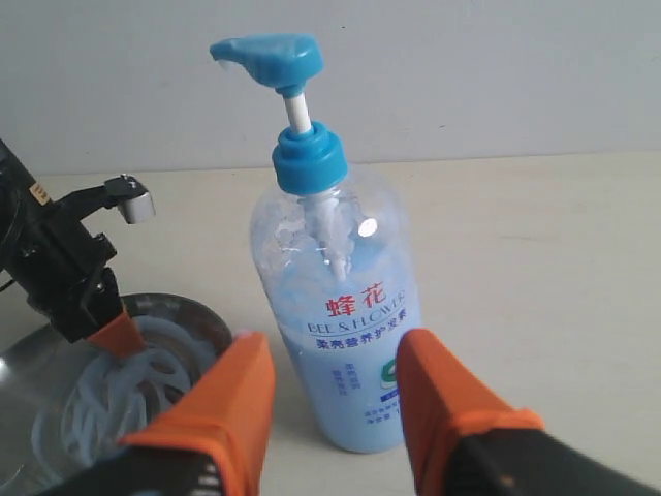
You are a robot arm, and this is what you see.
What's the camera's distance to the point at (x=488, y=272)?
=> 44.1 centimeters
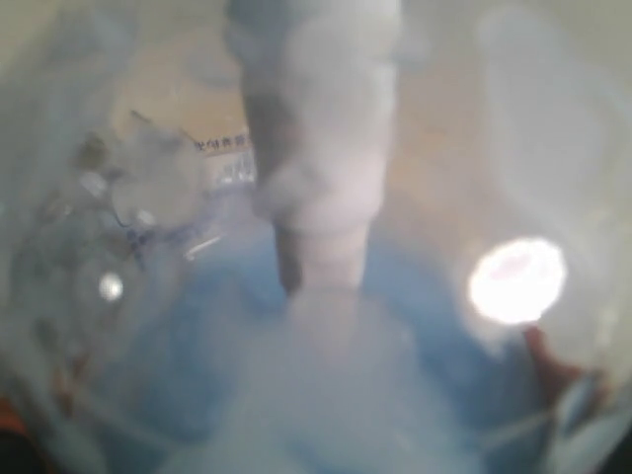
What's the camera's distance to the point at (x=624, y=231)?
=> 35.7 centimeters
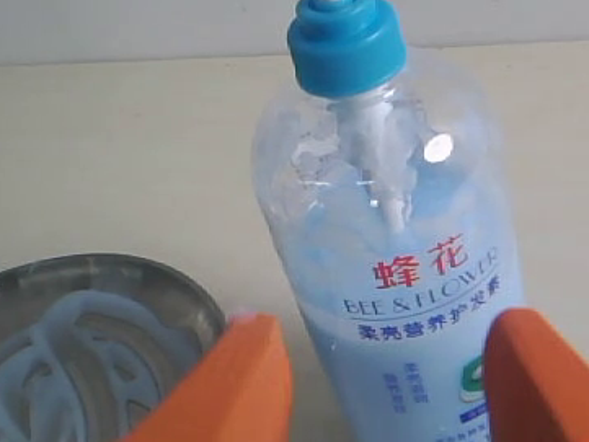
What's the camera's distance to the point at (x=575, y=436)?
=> 7.7 centimeters
